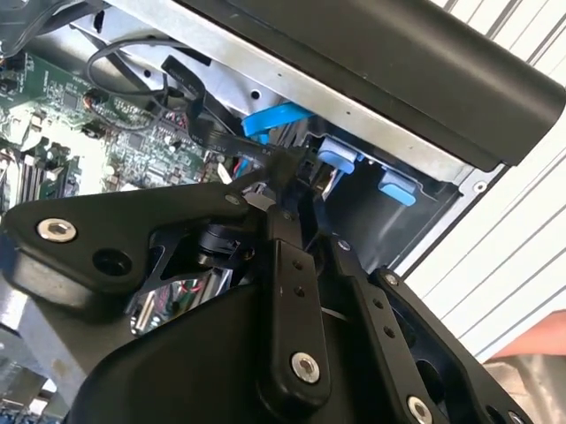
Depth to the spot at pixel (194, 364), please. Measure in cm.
about 6.4 centimetres
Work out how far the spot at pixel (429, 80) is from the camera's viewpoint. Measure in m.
about 0.121 metres
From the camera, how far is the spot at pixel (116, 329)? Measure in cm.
about 6.8 centimetres
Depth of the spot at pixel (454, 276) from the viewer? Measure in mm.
about 368 millimetres
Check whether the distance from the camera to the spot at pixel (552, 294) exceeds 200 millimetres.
yes
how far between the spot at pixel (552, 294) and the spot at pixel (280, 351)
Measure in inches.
about 16.7 inches
